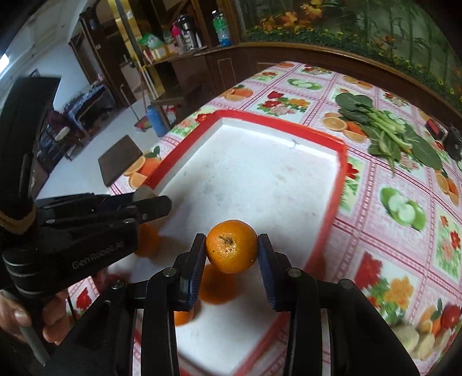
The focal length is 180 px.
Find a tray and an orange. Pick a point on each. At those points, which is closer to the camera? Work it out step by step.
Tray: at (275, 175), depth ≈ 20.4 cm
Orange: at (231, 243), depth ≈ 10.1 cm
Comparison: 10.1 < 20.4
Closer: orange
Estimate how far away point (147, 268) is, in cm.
16.7
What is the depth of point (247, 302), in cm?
13.4
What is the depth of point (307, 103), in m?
0.288
